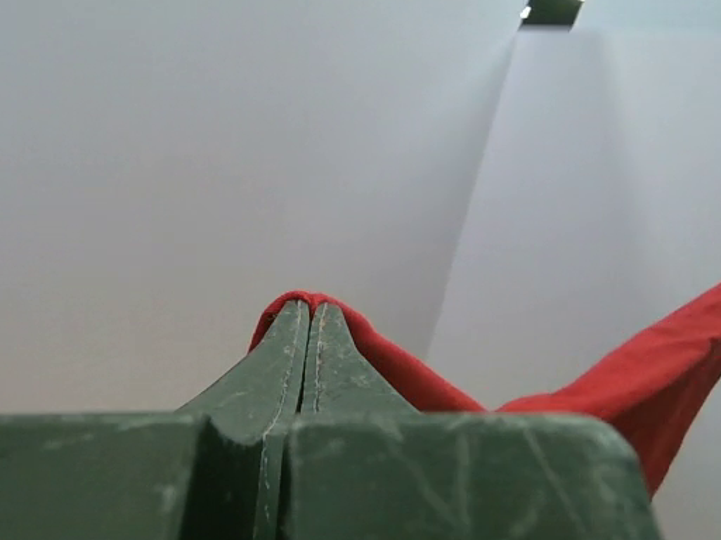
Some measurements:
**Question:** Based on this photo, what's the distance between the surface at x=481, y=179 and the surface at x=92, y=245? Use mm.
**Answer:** 742

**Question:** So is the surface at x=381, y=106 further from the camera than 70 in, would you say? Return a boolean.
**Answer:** False

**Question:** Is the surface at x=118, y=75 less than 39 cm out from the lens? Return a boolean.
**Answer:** False

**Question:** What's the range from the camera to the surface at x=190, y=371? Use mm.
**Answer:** 926

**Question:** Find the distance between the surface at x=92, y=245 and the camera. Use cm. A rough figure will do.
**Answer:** 74

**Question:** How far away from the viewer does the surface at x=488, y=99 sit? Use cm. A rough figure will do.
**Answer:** 105

